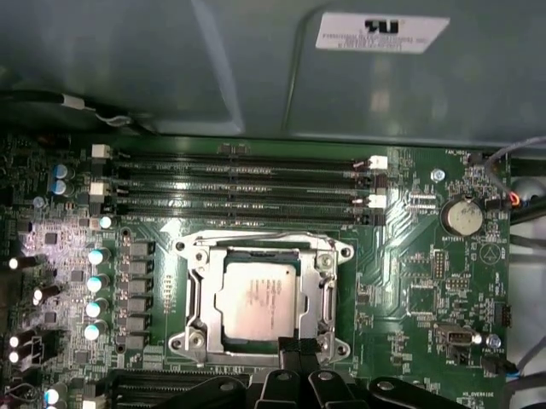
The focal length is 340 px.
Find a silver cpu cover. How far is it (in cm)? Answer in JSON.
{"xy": [257, 290], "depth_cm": 18.4}
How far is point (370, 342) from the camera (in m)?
0.192
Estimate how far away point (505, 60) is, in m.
0.096
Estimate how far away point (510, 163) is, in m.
0.211
